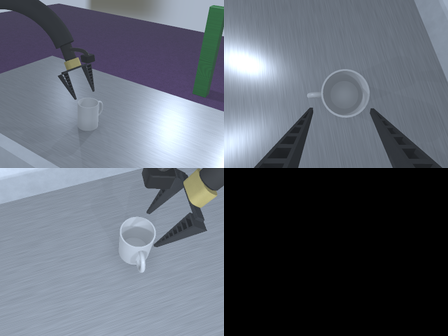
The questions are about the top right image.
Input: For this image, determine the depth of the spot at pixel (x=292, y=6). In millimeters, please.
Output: 294 mm.
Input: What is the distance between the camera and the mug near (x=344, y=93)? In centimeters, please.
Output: 23.9 cm.
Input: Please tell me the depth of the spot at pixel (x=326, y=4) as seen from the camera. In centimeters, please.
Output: 28.6 cm.
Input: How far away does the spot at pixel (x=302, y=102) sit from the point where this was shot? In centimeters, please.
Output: 24.8 cm.
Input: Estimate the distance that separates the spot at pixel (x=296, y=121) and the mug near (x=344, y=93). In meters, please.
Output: 0.140 m.
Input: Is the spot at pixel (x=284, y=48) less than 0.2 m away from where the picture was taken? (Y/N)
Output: N.
